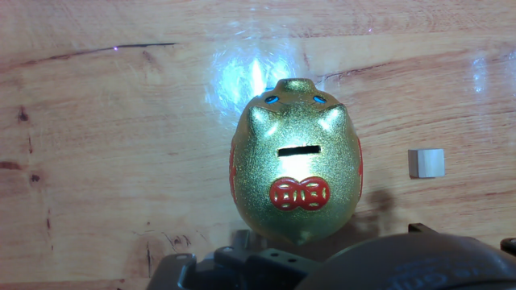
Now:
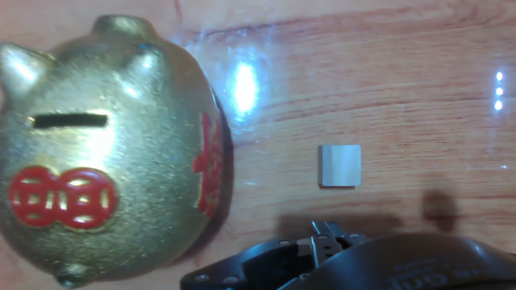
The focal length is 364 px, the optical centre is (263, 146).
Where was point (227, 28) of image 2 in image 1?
[341, 71]
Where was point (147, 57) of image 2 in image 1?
[336, 110]
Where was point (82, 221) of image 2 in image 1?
[312, 206]
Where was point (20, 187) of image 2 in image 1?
[278, 189]
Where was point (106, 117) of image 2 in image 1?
[319, 147]
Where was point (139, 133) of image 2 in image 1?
[336, 155]
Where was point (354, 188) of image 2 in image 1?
[435, 177]
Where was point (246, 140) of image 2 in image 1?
hidden
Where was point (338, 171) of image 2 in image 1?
[429, 167]
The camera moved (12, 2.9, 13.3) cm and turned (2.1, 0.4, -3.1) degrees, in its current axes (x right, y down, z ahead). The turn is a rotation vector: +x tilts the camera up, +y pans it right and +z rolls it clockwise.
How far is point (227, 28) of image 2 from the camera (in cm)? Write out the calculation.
In image 1: (341, 71)
Lens distortion: small
With the camera's turn undone = (341, 71) rotated by (-2.1, -0.4, 3.1) degrees = (341, 89)
Disparity in x = 341 − 227 = 114 px
Pixels from centre = 341 − 263 = 78 px
Depth = (focal length × move right − pixels from centre × move ahead) ÷ disparity = (364 × 12 − 78 × 13.3) ÷ 114 = (4368 − 1037.4) ÷ 114 = 3330.6 ÷ 114 = 29.2 cm
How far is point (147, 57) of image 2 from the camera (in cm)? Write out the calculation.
In image 1: (336, 110)
Lens distortion: small
With the camera's turn undone = (336, 110) rotated by (-2.1, -0.4, 3.1) degrees = (335, 127)
Disparity in x = 335 − 147 = 188 px
Pixels from centre = 335 − 263 = 72 px
Depth = (focal length × move right − pixels from centre × move ahead) ÷ disparity = (364 × 12 − 72 × 13.3) ÷ 188 = (4368 − 957.6) ÷ 188 = 3410.4 ÷ 188 = 18.1 cm
